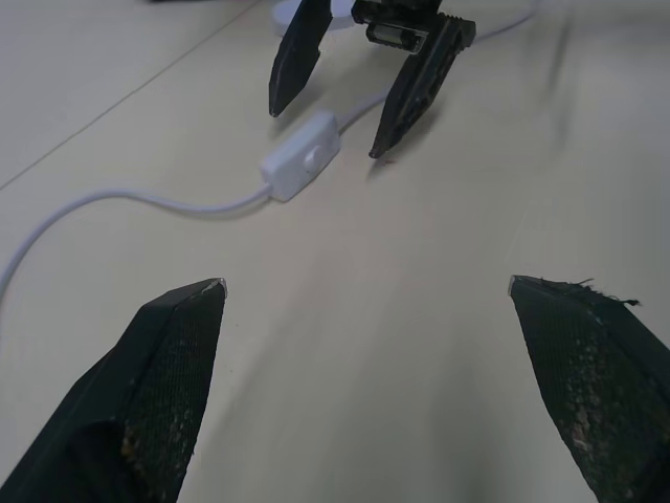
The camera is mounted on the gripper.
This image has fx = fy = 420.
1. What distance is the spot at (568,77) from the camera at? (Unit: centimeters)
26.0 centimeters
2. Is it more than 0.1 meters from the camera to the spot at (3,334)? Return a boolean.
true
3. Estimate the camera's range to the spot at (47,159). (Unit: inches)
11.4 inches
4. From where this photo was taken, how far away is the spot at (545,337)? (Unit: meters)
0.086 meters
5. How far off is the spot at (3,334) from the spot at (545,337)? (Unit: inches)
9.3 inches
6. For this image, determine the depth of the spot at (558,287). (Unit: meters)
0.087 meters
